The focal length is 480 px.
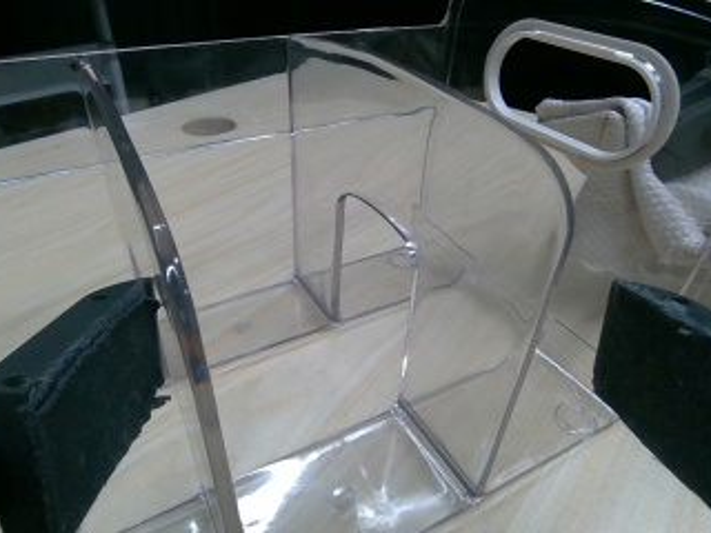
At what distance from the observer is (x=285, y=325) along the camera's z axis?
23.4 cm

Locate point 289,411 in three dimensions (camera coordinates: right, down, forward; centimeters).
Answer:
(-2.7, 5.9, 19.4)

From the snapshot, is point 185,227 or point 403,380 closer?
point 403,380

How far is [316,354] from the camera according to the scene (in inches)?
8.67

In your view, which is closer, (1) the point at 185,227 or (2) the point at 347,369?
(2) the point at 347,369

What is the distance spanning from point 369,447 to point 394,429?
0.013m

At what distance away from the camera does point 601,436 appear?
0.192 m

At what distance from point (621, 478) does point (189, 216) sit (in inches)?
10.55

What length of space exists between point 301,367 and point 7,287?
0.552ft

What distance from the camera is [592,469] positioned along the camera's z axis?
0.180m

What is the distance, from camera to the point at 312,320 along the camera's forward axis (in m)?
0.238

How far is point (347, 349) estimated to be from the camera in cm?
22.4

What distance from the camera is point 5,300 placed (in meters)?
0.239

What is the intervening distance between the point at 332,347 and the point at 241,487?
76mm

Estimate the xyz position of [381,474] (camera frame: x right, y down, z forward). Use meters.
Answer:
(0.009, 0.075, 0.175)

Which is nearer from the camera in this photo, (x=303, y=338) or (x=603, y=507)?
(x=603, y=507)

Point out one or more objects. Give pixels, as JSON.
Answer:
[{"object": "clear wall", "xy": [169, 334]}]

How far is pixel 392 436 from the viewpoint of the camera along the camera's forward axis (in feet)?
0.616
